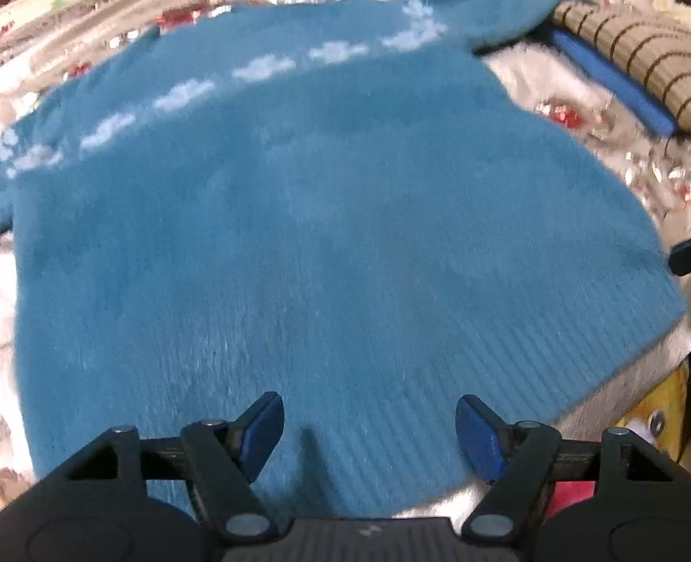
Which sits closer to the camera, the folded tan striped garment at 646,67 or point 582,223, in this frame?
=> Point 582,223.
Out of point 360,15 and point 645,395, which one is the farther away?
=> Point 360,15.
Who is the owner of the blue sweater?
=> The owner of the sweater cannot be determined from the photo.
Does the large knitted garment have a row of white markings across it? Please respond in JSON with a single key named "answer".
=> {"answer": "yes"}
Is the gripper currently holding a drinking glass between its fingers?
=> No, it is not.
